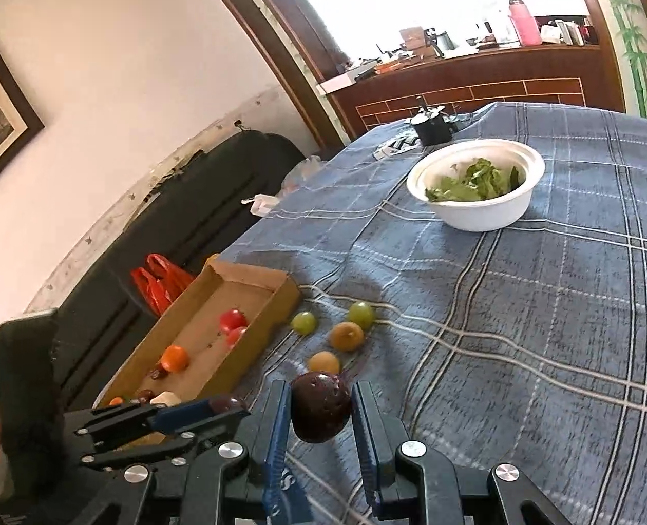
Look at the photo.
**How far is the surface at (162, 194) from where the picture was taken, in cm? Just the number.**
132.5

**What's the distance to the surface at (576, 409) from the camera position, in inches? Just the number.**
5.2

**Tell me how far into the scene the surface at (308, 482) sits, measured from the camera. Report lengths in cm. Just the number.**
18.2

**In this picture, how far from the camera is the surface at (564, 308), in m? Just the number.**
0.189

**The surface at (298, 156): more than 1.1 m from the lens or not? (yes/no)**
yes

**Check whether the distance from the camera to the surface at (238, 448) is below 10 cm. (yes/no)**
yes

